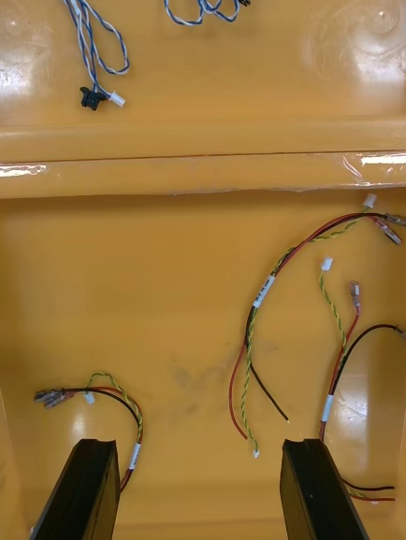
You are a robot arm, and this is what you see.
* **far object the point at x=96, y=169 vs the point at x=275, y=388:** The point at x=275, y=388
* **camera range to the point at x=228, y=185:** 16.7 cm
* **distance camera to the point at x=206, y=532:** 29.7 cm
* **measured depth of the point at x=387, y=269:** 24.7 cm
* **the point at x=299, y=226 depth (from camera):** 23.7 cm
